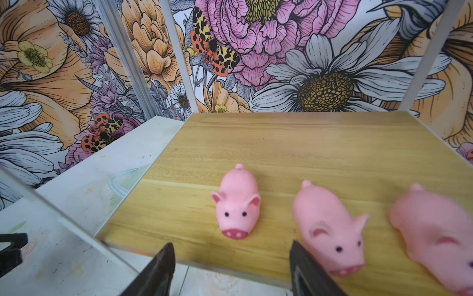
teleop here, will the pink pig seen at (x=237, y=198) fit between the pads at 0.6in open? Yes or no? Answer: No
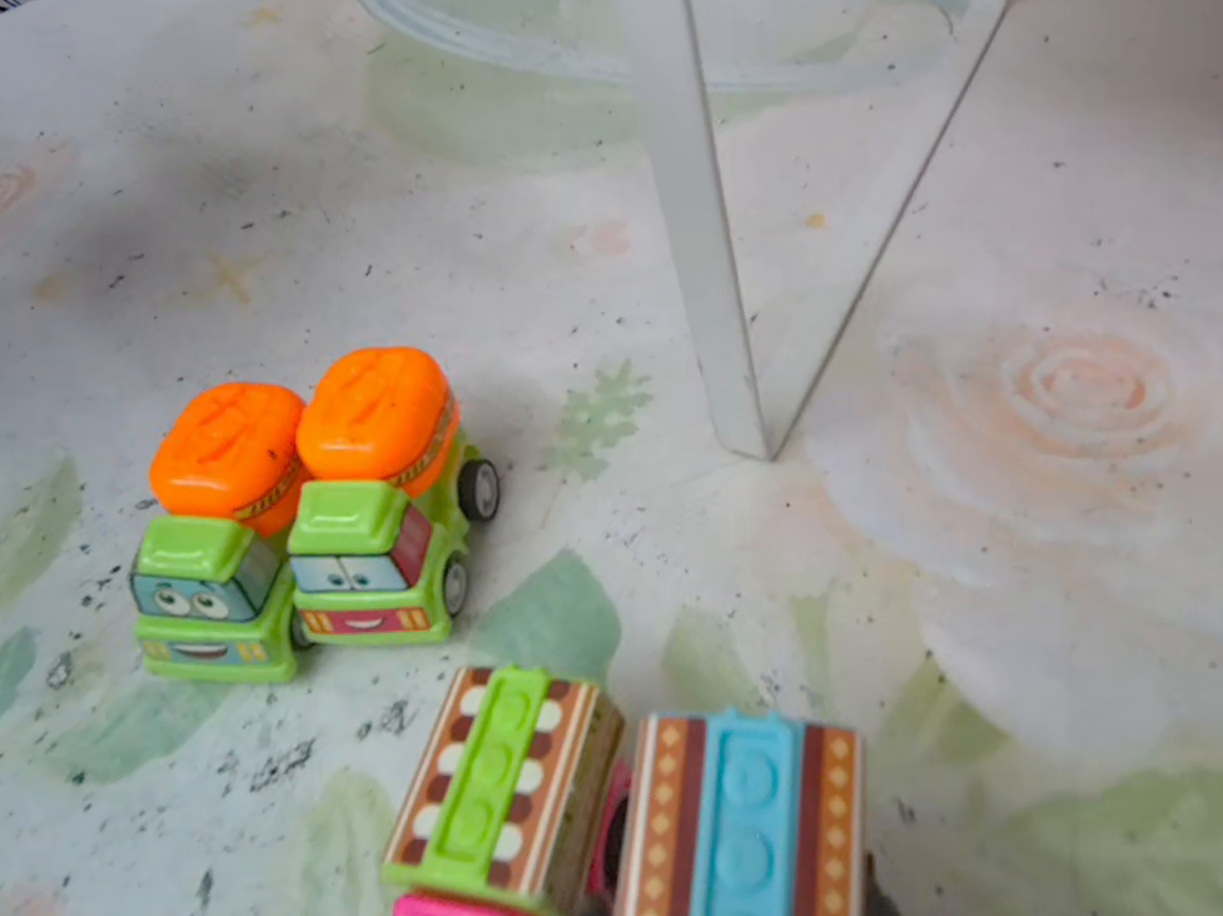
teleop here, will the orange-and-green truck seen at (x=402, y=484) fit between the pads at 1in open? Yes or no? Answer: No
